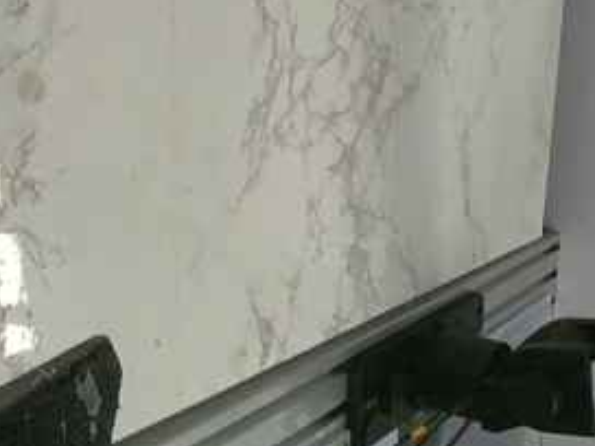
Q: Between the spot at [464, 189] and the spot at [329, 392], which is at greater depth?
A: Probably the spot at [464, 189].
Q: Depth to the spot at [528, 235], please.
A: The camera is 0.823 m from the spot at [528, 235].
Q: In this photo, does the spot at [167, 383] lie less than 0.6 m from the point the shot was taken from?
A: Yep
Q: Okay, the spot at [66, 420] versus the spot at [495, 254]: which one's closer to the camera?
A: The spot at [66, 420].
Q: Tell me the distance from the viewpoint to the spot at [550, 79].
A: Somewhere near 0.802 m.
